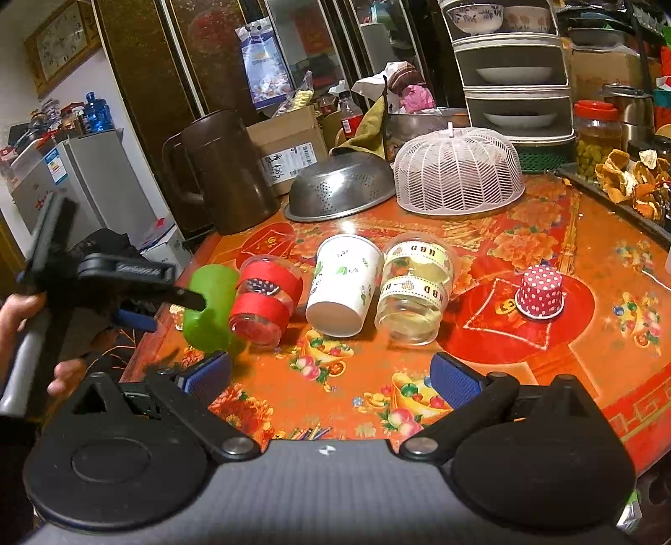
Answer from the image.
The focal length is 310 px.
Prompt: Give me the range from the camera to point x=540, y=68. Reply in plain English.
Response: Depth: 36.7 cm.

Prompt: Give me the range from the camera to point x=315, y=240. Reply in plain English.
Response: Depth: 49.1 cm.

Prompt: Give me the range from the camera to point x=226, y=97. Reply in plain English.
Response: Depth: 100.9 cm.

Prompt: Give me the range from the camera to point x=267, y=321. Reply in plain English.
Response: Depth: 27.9 cm.

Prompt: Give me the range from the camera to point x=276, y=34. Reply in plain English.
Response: Depth: 88.3 cm.

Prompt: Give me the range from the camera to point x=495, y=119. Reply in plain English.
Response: Depth: 49.8 cm.

